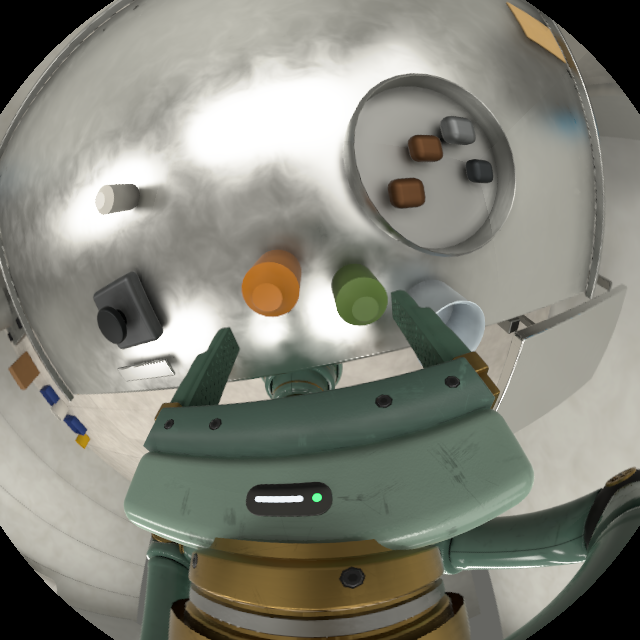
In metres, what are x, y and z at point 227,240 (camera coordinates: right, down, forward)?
(-0.129, -0.111, 0.290)

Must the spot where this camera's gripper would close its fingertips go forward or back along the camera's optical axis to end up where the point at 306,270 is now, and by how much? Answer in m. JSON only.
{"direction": "forward", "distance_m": 0.165}

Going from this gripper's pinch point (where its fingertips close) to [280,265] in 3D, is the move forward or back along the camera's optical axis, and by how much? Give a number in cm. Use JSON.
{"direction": "forward", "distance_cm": 8.9}

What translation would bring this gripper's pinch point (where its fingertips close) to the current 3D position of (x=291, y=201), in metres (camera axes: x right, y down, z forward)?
(-0.031, -0.156, 0.118)

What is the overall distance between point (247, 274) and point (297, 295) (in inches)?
2.43

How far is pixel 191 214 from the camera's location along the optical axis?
10.48 inches

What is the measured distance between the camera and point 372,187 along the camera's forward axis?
26.1 centimetres

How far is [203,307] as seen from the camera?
1.106 ft

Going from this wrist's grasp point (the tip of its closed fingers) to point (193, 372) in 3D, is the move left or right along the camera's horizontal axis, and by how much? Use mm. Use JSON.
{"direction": "left", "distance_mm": 63}

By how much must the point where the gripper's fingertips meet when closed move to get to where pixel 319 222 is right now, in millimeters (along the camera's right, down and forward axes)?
(6, -131, 133)

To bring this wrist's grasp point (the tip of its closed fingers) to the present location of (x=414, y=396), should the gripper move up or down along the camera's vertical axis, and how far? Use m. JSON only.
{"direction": "down", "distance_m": 0.019}

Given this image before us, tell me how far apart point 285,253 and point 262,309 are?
90 mm

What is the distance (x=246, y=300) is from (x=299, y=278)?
6.8 cm

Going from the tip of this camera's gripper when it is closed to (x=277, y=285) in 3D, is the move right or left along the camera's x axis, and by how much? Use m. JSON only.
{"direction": "left", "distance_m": 0.038}

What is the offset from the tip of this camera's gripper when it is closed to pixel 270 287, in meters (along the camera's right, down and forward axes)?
(-0.045, -0.035, 0.080)

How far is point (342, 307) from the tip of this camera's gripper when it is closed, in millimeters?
126

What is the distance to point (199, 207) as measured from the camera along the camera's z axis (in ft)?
0.862

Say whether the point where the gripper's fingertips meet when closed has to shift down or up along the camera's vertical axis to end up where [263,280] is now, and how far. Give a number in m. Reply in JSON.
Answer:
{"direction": "up", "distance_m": 0.043}

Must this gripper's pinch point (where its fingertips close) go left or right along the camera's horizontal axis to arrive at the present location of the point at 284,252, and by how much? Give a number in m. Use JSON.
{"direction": "left", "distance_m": 0.041}

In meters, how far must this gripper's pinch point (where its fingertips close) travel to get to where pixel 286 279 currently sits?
0.106
